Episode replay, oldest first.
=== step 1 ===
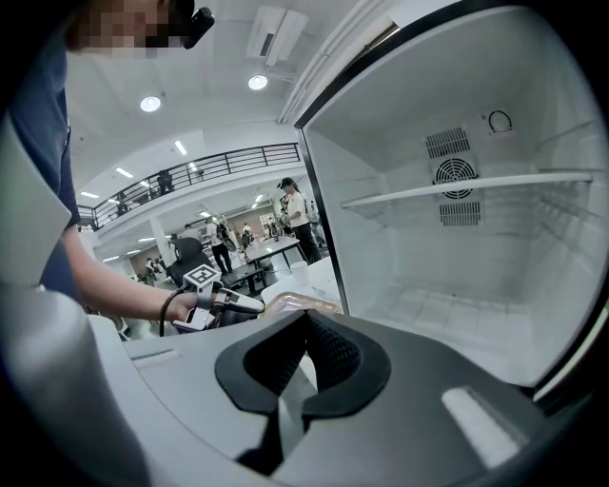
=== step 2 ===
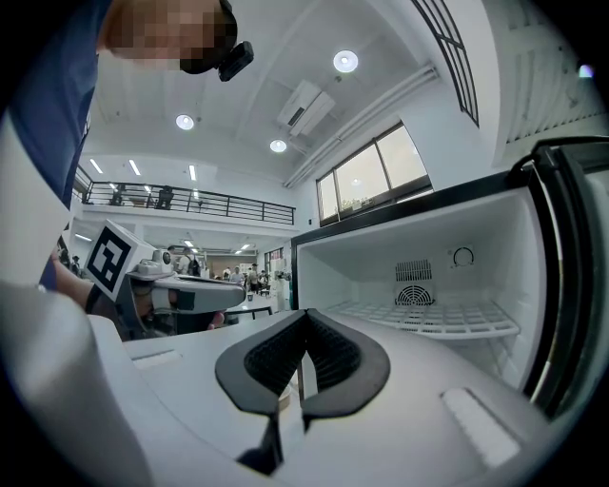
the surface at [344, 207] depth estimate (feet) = 13.1
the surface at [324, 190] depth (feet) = 15.6
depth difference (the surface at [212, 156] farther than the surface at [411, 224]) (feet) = 11.5
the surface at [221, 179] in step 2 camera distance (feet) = 13.7
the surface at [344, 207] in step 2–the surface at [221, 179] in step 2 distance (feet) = 13.4
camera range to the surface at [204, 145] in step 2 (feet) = 11.2
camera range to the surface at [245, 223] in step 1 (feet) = 17.4
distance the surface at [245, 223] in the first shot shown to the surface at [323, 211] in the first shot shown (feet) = 18.4
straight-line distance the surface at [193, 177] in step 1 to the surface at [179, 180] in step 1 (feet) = 1.5
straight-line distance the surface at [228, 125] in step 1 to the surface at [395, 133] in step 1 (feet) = 17.9
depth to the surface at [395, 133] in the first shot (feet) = 0.8
